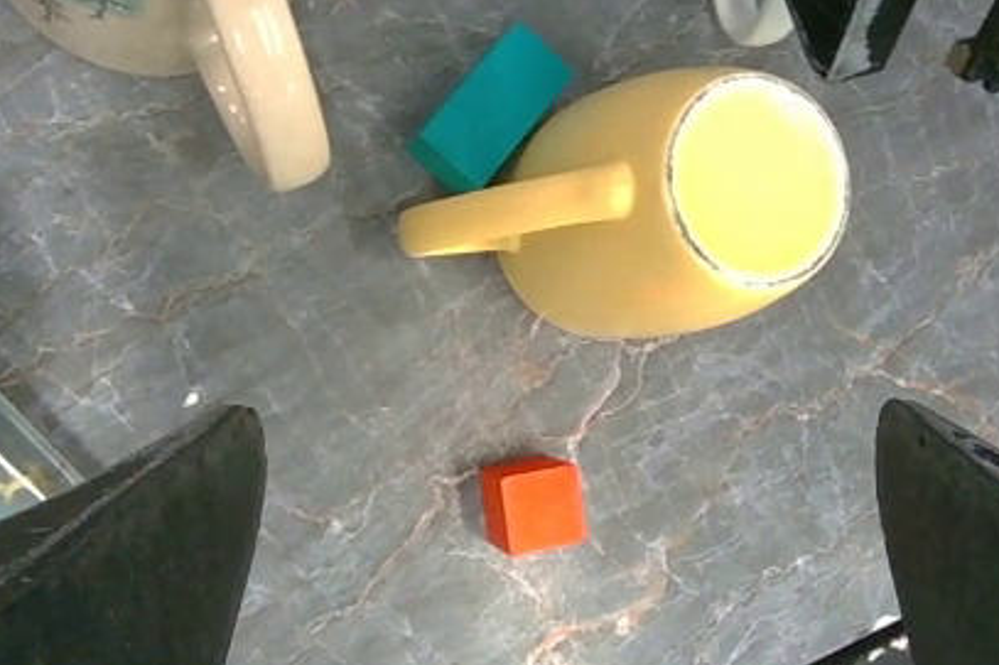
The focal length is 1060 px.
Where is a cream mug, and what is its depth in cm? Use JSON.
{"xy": [666, 214], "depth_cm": 26.3}
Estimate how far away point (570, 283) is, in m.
0.315
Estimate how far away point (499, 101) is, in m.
0.327
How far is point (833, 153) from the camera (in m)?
0.280
